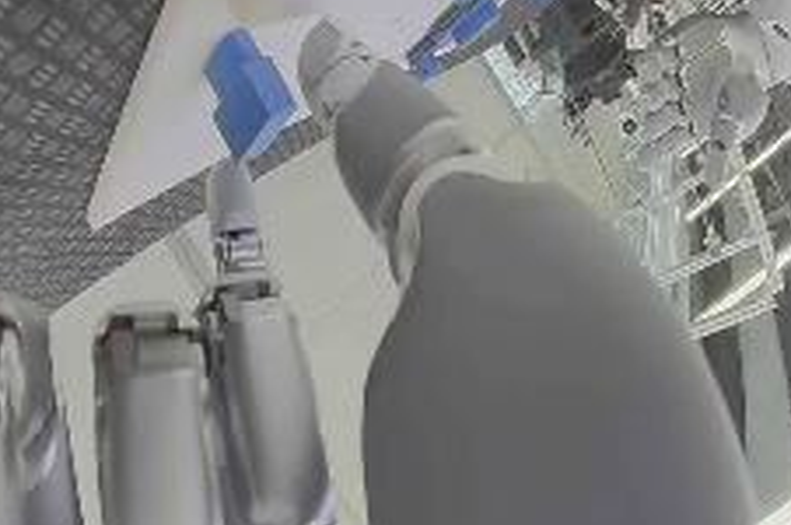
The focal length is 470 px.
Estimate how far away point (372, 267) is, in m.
1.425
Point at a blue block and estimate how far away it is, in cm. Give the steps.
Location: (253, 106)
Endpoints: (215, 108), (277, 77)
Size in pixels = sqrt((277 - 215)^2 + (108 - 77)^2) = 69 px
Physical size ≈ 1.9 cm
Distance from the camera = focal length * physical size / size in pixels = 470 * 1.9 / 69 = 12.9 cm
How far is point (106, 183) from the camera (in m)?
0.156
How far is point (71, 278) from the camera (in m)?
0.225
